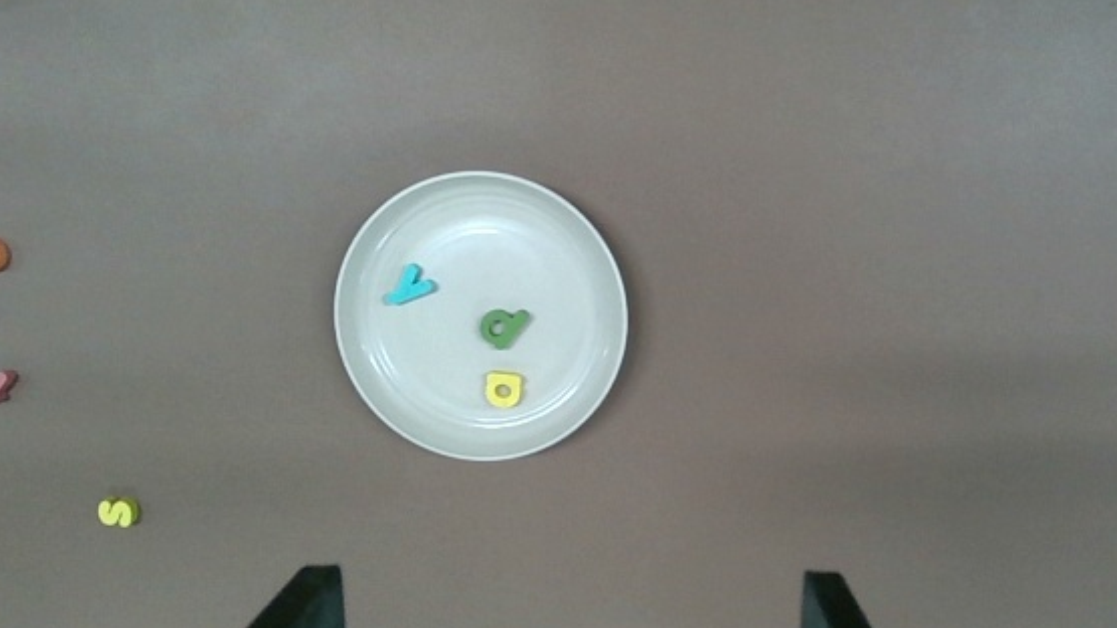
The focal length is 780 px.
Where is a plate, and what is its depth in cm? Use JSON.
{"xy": [480, 292], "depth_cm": 54.1}
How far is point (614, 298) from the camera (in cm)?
52.4
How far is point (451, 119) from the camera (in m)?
0.53
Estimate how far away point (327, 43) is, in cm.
52.2
